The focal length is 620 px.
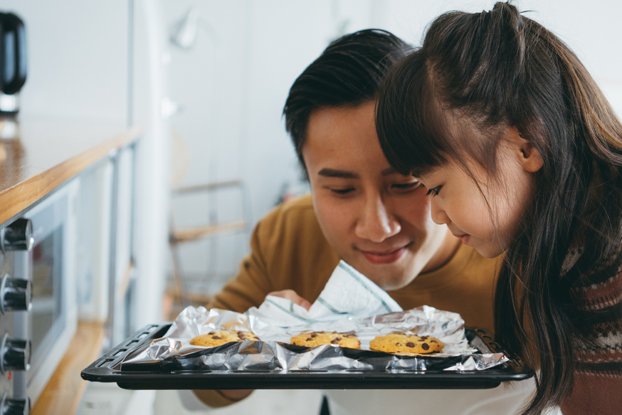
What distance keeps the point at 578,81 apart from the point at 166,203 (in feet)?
6.05

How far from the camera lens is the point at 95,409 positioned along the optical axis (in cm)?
137

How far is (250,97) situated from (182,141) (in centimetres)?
54

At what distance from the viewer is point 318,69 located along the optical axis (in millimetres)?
939

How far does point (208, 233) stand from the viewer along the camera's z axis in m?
3.19

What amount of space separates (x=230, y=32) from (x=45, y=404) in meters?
3.08

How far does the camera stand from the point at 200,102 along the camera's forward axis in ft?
12.7

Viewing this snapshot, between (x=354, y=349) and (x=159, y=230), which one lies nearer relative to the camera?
(x=354, y=349)

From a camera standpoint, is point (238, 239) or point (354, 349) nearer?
point (354, 349)

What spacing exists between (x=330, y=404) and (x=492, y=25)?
693 mm

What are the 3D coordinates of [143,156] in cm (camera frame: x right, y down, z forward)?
(-50, -15, 191)

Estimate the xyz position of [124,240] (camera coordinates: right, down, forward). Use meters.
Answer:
(-0.53, 0.10, 1.82)

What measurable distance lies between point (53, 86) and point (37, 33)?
0.49ft

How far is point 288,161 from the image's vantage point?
3908 mm

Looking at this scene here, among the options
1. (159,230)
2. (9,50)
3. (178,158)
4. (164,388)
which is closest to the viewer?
(164,388)

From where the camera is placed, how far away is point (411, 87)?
2.50ft

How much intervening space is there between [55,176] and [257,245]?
47 centimetres

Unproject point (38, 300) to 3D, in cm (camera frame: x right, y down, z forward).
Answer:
(-52, 18, 122)

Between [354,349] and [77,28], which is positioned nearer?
[354,349]

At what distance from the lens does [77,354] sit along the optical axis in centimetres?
137

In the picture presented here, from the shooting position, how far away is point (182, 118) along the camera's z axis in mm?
3880

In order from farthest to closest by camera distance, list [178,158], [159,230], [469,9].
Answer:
1. [178,158]
2. [159,230]
3. [469,9]

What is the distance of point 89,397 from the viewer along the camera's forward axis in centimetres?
143
